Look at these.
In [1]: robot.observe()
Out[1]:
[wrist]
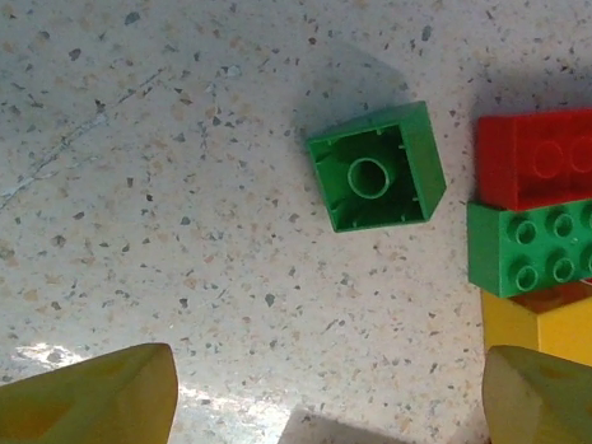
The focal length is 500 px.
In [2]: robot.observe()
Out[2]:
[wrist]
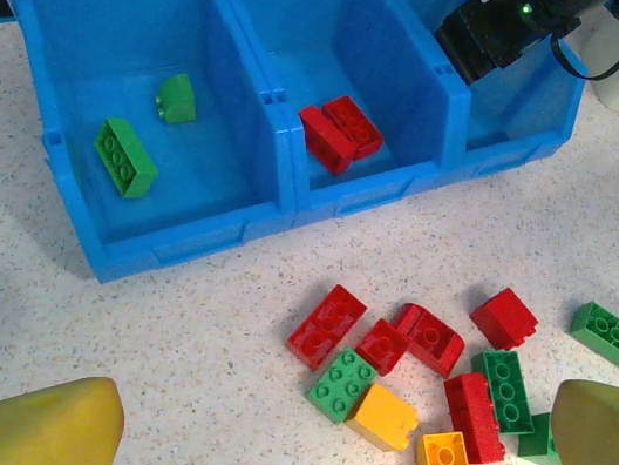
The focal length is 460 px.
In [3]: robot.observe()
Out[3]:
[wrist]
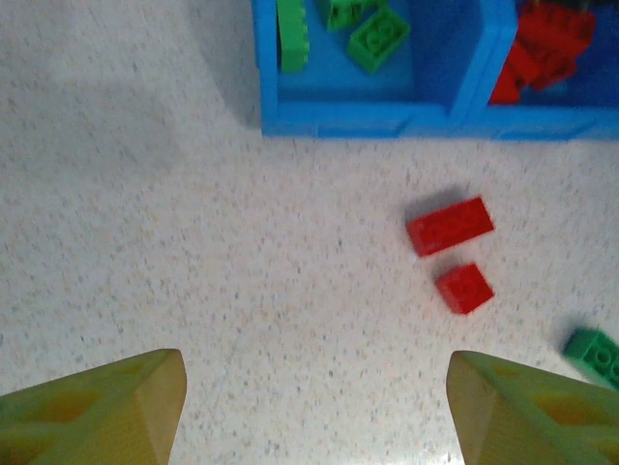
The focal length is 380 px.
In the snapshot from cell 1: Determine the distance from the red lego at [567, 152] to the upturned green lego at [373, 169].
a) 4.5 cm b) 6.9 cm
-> b
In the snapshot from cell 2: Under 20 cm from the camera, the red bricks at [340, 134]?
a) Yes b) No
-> b
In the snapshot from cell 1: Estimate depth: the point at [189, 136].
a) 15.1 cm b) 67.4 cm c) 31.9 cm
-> a
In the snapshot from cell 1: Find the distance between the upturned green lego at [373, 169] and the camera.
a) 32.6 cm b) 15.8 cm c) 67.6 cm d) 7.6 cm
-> b
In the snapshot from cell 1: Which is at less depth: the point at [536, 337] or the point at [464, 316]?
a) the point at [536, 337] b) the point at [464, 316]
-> a
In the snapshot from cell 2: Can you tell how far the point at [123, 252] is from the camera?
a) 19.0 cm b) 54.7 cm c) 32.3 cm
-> c
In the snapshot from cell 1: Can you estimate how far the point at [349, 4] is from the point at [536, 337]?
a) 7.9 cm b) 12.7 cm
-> b
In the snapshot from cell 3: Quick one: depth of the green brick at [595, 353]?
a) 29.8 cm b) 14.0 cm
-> a
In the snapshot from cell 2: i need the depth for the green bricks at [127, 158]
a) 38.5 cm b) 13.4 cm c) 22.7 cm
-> a
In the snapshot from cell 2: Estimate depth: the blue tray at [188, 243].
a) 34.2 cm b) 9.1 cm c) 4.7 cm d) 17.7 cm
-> a
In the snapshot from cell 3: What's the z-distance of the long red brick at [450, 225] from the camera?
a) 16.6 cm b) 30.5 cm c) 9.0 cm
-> b
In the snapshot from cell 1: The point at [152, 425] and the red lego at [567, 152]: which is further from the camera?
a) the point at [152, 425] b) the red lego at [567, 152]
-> b
